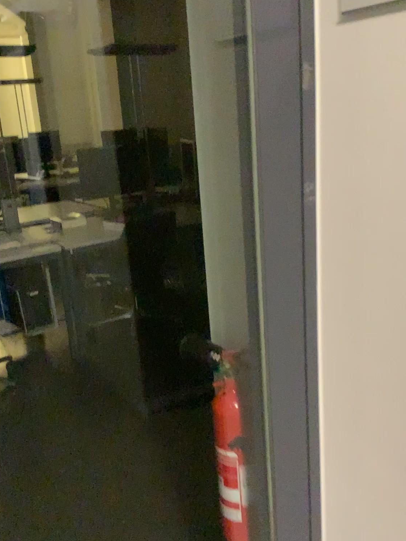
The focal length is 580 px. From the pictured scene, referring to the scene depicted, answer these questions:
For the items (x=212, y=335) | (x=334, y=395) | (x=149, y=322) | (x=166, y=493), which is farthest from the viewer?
(x=149, y=322)

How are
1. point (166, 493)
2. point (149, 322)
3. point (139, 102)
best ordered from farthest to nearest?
point (139, 102) > point (149, 322) > point (166, 493)

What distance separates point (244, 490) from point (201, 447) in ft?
4.32

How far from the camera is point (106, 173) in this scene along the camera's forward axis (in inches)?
164

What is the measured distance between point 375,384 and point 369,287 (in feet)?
0.59

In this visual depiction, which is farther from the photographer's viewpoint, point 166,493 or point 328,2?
point 166,493

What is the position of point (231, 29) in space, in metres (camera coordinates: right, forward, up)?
(0.05, 1.02, 0.42)

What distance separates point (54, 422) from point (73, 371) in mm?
614

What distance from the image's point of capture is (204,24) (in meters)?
1.22

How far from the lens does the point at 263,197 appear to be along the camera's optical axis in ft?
3.25

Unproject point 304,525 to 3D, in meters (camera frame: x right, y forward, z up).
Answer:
(0.21, 1.19, -0.53)

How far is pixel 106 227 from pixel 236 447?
286cm

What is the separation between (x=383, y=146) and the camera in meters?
0.91

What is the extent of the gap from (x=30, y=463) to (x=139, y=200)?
2.30m

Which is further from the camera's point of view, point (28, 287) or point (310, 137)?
point (28, 287)

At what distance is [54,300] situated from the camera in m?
3.69

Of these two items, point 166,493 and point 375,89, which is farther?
point 166,493

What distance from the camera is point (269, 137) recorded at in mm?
977

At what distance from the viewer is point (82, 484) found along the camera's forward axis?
238cm

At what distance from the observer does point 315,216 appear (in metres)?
1.05

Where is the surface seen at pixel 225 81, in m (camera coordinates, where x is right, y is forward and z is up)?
(0.04, 1.12, 0.36)

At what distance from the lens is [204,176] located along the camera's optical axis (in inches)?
55.5

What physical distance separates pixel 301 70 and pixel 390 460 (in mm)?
707
